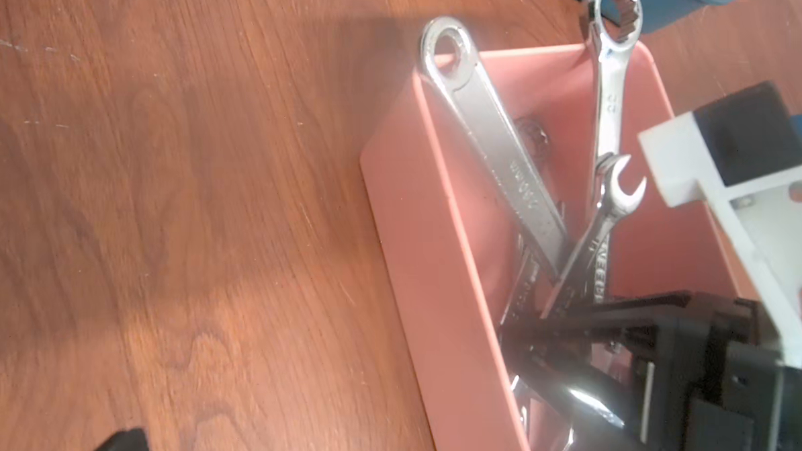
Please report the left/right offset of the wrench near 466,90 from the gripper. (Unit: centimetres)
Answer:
Right by 4.1 centimetres
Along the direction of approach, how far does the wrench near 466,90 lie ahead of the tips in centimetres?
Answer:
Around 12.0 centimetres
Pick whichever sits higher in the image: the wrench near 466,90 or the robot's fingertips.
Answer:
The wrench near 466,90
